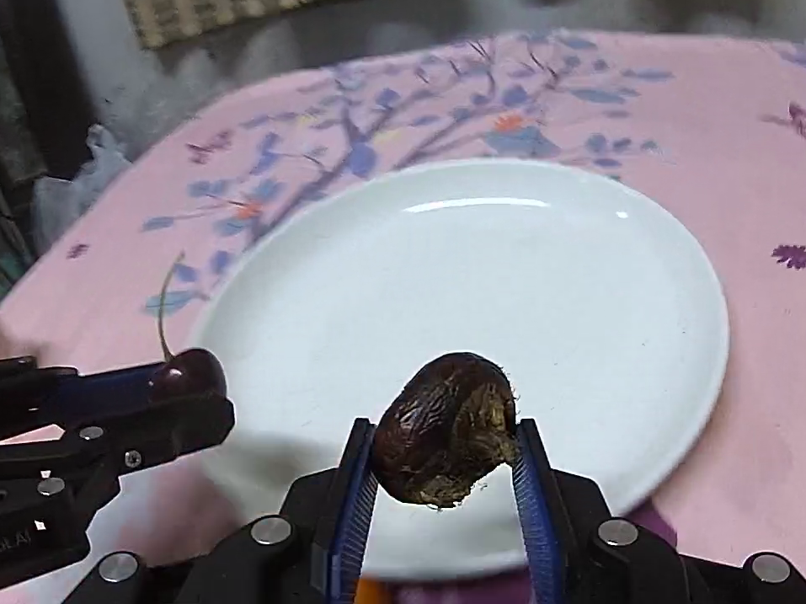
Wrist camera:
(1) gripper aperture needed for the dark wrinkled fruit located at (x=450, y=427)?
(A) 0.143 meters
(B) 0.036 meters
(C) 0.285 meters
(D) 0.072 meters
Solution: (B)
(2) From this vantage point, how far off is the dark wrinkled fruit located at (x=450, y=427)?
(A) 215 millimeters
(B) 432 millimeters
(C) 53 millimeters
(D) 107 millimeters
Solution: (D)
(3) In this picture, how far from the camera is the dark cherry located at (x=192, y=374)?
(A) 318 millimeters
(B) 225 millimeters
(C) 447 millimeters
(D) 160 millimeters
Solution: (D)
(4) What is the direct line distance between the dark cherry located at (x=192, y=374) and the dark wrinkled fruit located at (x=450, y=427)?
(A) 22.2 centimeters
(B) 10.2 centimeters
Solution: (B)
